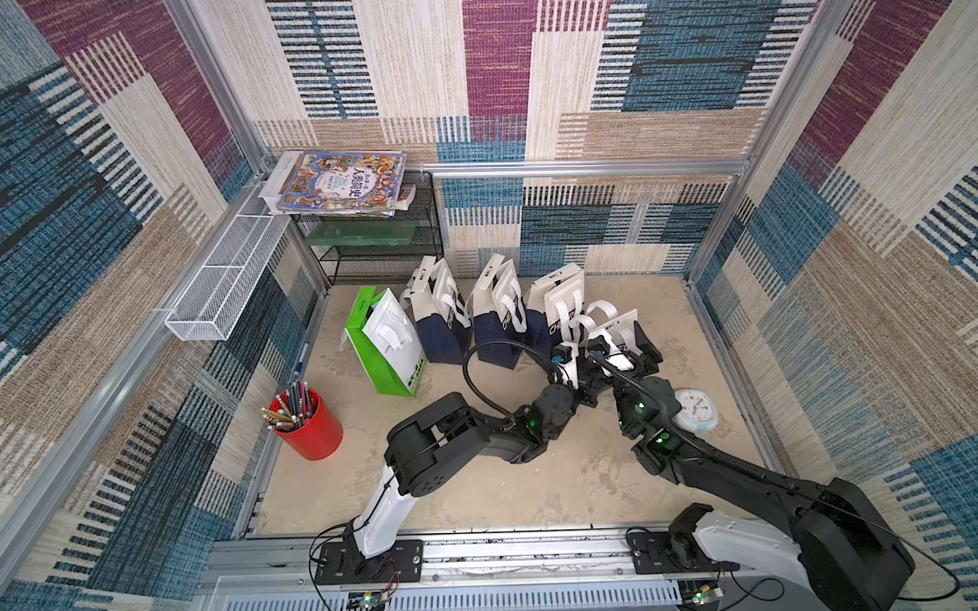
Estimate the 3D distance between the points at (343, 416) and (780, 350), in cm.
106.3
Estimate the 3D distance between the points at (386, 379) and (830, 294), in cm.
95.7
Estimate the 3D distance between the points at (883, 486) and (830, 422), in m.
0.133
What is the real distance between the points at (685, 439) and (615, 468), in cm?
32.4
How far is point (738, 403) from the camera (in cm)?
97.9
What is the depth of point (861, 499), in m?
0.440
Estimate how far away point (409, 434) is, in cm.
54.3
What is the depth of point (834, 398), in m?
0.761
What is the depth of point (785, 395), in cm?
89.1
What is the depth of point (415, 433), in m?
0.544
